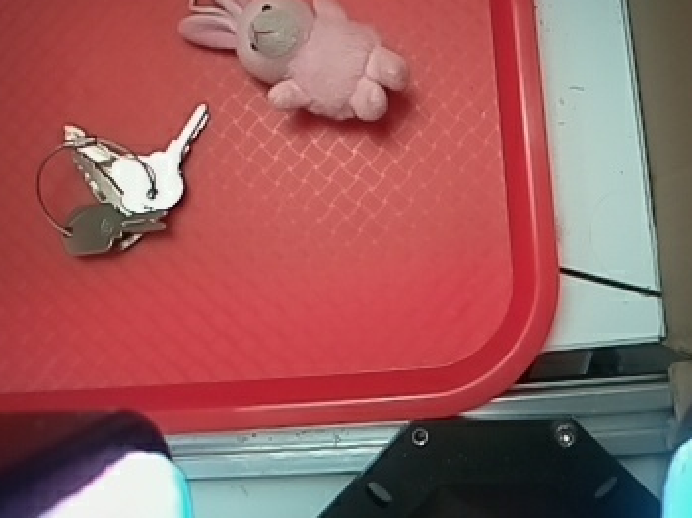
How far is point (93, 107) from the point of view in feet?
0.968

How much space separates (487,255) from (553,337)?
0.150 feet

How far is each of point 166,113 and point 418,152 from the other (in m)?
0.114

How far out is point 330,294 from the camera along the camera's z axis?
11.15 inches

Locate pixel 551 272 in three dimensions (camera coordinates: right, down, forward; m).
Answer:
(0.086, 0.006, 0.269)

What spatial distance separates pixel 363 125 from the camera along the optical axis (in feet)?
0.931

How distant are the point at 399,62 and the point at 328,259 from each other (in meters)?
0.088

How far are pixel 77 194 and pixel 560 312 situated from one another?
0.219 m

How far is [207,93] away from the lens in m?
0.290

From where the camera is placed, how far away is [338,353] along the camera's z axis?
0.283 metres

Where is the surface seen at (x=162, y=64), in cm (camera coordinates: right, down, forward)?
(-8.3, -8.7, 29.3)

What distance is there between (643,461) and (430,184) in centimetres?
15.0

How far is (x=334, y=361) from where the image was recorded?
28.3 centimetres

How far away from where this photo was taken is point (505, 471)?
0.259 meters

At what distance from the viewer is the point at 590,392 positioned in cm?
27.5

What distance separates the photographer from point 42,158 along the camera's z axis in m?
0.296

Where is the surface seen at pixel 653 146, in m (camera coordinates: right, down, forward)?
(0.132, -0.048, 0.266)

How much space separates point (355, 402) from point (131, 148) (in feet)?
0.486
